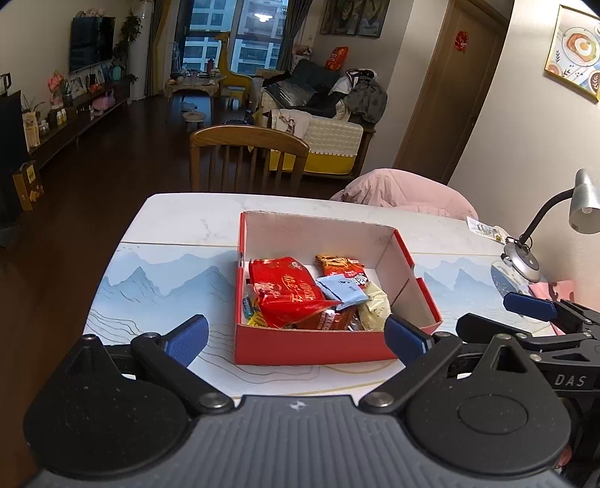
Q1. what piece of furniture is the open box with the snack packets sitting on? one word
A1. Table

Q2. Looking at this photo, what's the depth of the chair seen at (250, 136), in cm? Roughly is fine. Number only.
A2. 99

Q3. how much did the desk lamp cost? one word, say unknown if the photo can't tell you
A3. Unknown

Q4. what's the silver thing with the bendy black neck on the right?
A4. a desk lamp

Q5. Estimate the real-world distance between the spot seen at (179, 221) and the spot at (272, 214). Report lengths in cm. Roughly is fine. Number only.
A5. 24

